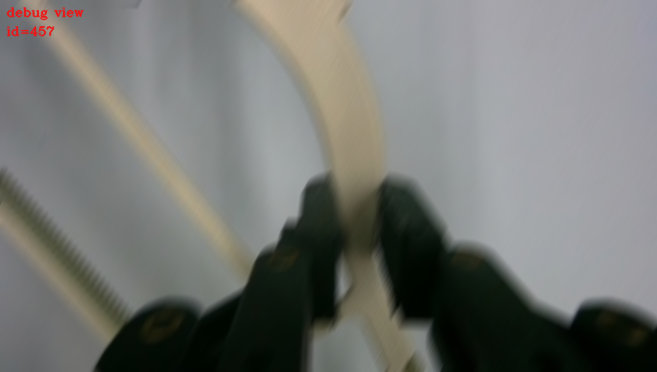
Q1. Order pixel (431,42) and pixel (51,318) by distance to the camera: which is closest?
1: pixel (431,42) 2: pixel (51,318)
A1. 2

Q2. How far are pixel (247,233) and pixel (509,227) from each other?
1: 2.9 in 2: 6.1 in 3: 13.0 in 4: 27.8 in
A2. 2

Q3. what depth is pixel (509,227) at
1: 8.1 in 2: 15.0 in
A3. 1

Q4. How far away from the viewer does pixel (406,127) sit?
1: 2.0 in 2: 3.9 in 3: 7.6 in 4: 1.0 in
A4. 3

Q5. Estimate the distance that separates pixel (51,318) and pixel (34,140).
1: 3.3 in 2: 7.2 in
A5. 1

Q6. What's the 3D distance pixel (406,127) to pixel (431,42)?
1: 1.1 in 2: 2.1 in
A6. 2

